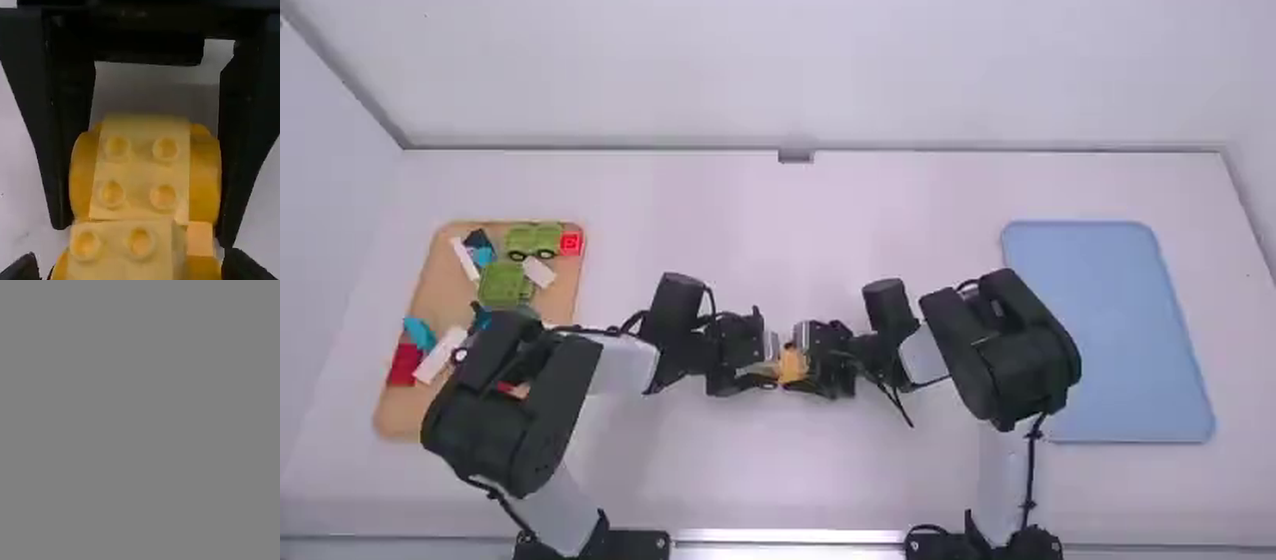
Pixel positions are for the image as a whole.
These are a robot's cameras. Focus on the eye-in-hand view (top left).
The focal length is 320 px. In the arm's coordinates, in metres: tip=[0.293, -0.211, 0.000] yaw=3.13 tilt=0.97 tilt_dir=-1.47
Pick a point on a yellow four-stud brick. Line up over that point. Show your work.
Yellow four-stud brick: at (121, 264)
Spot straight below the gripper: (131, 269)
Gap right in the picture ~ -0.002 m
Gap up in the picture ~ 0.000 m
Picture right, in the arm's axes = (cos(yaw), sin(yaw)) = (cos(3.13), sin(3.13)) = (-1.000, 0.012)
Picture up, in the arm's axes = (-sin(yaw), cos(yaw)) = (-0.012, -1.000)
Move = gap right * picture right + gap up * picture up = -0.002 * (-1.000, 0.012) + 0.000 * (-0.012, -1.000) = (0.002, 0.000) m
New position = tip + move = (0.293, -0.211) + (0.002, 0.000) = (0.295, -0.211) m
Length of the move = sqrt(0.002**2 + 0.000**2) = 0.002 m
Lined up before the move (within 0.02 m)? 0.002 < 0.02, so yes
